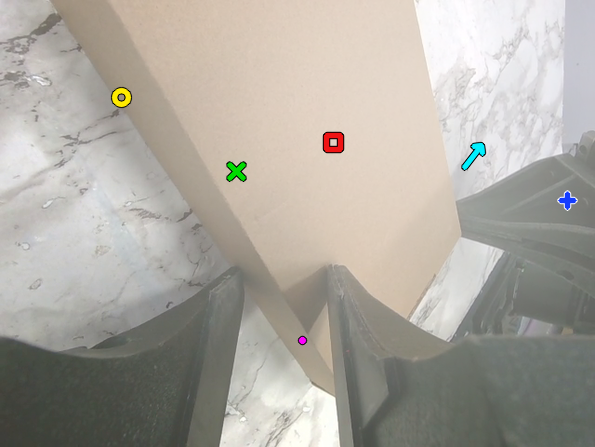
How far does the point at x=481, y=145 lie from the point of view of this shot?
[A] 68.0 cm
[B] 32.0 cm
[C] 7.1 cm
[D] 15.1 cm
[B]
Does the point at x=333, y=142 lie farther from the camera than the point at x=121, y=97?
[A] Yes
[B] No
[A]
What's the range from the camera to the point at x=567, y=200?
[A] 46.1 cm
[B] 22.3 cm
[B]
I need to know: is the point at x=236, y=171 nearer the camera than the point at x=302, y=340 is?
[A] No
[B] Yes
[B]
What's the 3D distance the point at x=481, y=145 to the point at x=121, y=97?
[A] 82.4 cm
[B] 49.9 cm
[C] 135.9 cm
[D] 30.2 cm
[D]
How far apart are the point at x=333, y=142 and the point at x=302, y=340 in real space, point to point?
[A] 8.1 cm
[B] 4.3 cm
[A]
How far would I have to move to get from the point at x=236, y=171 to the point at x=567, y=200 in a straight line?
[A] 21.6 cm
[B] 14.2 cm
[A]
